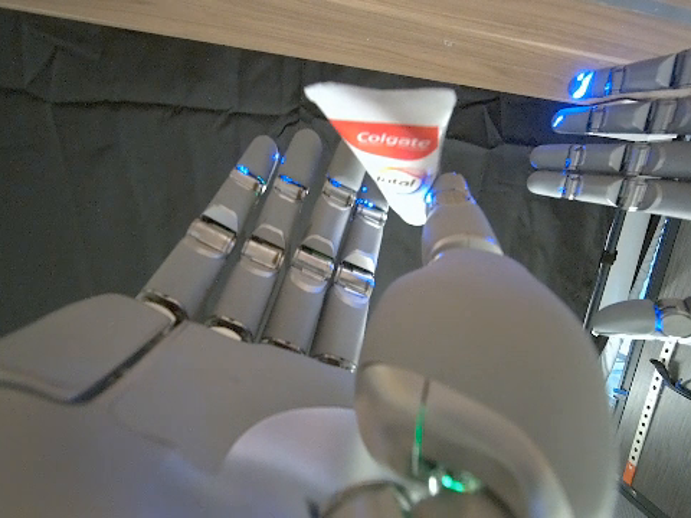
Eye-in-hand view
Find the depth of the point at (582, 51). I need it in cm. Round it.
40
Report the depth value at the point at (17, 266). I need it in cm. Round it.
56
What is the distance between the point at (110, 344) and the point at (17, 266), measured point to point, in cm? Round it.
74
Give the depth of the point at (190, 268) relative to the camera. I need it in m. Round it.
0.10
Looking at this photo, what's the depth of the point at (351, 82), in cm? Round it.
58
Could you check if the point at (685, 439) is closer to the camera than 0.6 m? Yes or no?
No
